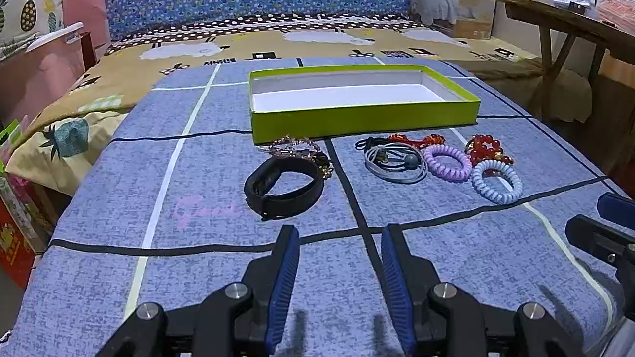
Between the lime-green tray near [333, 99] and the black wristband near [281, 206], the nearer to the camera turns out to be the black wristband.
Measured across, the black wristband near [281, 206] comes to 61 mm.
